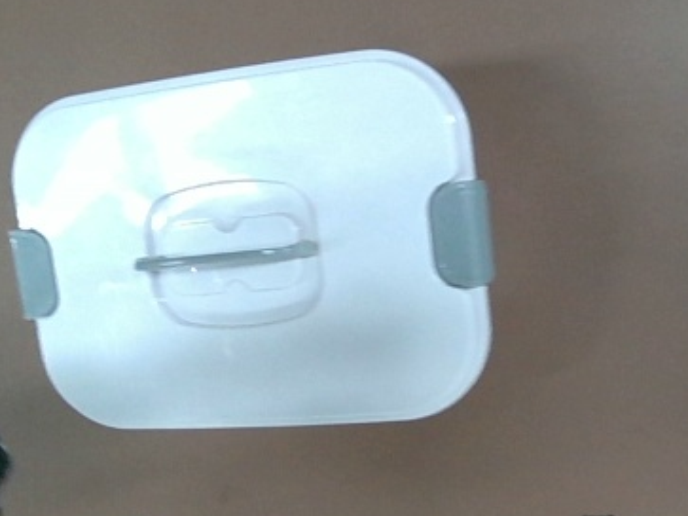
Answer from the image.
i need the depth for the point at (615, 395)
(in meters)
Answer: 0.588 meters
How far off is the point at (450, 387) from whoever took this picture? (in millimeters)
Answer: 473 millimeters
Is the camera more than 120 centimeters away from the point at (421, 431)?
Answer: no
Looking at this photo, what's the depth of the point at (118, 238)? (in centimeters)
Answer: 52.7 centimeters
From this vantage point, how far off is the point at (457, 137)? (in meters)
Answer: 0.449 meters
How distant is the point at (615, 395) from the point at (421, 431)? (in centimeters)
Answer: 17.0 centimeters
